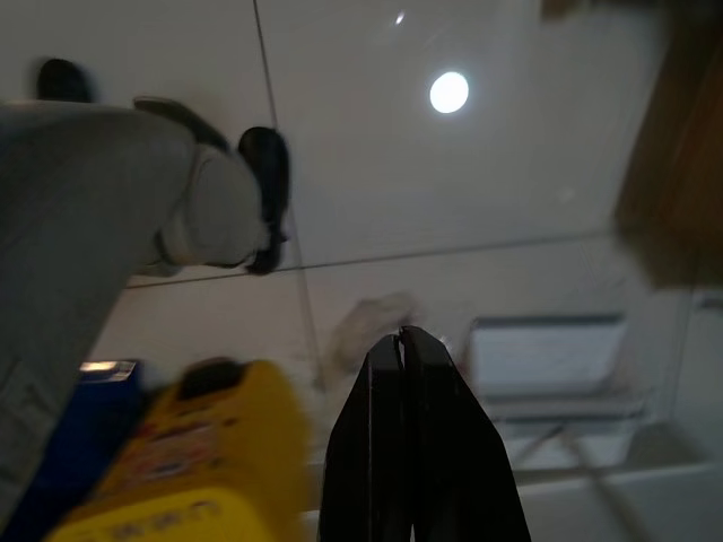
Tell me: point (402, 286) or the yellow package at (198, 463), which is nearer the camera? The yellow package at (198, 463).
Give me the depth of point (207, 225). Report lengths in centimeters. 28.7 cm.
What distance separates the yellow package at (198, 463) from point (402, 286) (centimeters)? 34.7 cm.
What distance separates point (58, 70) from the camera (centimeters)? 53.7 cm.
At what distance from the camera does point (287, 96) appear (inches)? 22.8 in.
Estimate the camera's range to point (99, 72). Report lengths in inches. 21.8 in.
